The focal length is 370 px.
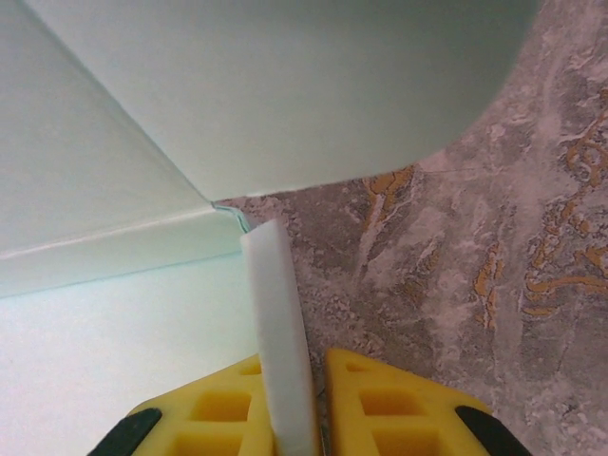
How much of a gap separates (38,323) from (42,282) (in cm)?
1.3

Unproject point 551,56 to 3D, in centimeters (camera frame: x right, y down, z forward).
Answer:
(6.4, -4.4, 9.5)

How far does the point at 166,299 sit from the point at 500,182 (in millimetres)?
95

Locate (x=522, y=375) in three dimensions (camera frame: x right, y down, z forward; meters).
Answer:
(0.054, 0.037, 0.092)

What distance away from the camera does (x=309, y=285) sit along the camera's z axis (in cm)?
10.0

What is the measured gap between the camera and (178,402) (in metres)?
0.067

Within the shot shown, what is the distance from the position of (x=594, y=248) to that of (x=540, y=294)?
0.017 meters

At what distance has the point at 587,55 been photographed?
0.307 ft

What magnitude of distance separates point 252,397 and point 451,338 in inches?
2.12

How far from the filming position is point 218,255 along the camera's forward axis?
0.334 ft

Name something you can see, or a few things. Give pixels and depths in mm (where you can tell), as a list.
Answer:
- marbled table (476,285): 94 mm
- paper box (285,85)

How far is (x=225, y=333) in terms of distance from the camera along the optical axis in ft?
0.332

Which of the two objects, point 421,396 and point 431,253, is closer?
point 421,396

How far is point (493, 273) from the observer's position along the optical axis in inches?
3.70

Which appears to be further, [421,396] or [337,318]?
[337,318]

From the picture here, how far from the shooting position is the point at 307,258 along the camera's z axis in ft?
0.331

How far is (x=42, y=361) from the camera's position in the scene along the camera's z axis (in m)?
0.106
